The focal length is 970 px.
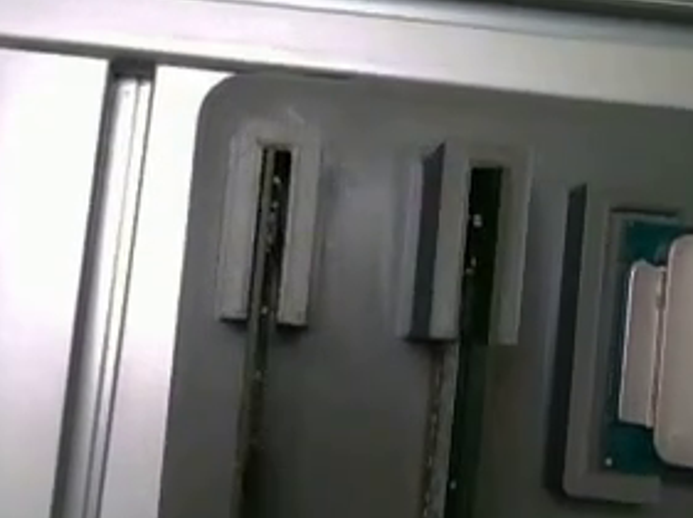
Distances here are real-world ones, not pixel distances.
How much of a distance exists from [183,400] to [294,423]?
2.2 centimetres

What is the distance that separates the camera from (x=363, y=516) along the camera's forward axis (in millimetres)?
183

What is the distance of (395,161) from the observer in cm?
19.2

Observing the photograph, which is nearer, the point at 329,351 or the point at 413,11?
the point at 329,351

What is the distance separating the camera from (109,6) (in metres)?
0.199

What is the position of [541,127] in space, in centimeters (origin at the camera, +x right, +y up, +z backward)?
(3.7, 2.5, -19.5)

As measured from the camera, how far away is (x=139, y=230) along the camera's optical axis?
0.637 ft

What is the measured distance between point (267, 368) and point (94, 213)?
0.161 feet

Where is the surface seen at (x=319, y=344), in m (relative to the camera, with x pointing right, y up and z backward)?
(-0.006, -0.016, -0.186)

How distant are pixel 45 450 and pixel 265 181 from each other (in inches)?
2.87

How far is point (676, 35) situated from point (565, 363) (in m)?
0.074

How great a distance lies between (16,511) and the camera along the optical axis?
187mm

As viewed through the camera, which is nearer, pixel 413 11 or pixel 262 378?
pixel 262 378

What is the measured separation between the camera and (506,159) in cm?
17.1

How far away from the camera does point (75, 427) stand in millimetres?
191

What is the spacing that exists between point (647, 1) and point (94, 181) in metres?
0.117

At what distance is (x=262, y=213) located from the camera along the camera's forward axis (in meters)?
0.167

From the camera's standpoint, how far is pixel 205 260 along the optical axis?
187 millimetres

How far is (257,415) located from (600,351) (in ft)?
0.207

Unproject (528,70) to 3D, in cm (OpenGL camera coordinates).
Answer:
(3.6, 3.8, -20.3)
